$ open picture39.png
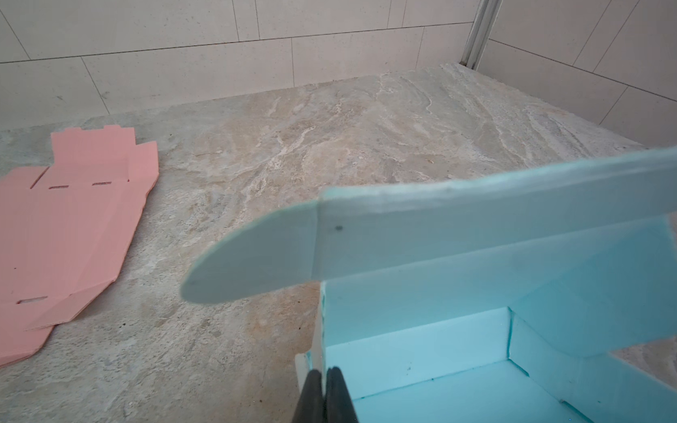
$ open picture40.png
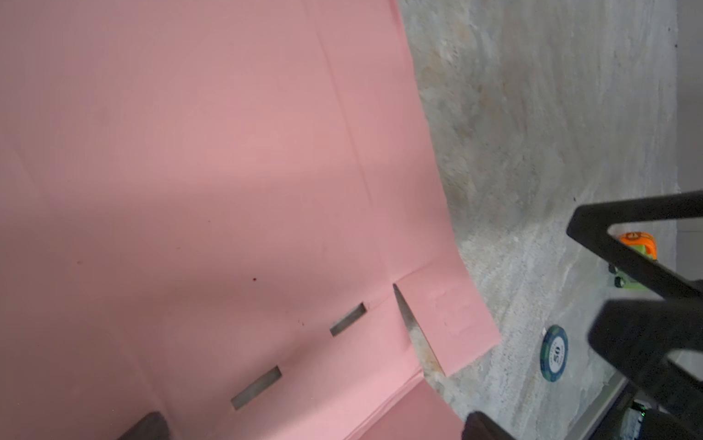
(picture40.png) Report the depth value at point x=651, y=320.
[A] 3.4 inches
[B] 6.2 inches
A

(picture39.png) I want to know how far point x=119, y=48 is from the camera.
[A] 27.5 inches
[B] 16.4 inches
B

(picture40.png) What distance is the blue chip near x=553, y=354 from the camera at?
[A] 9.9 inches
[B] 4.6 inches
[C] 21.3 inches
A

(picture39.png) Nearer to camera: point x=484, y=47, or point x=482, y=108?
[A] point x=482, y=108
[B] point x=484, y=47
A

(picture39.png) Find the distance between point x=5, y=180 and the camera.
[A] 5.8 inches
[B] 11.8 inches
B

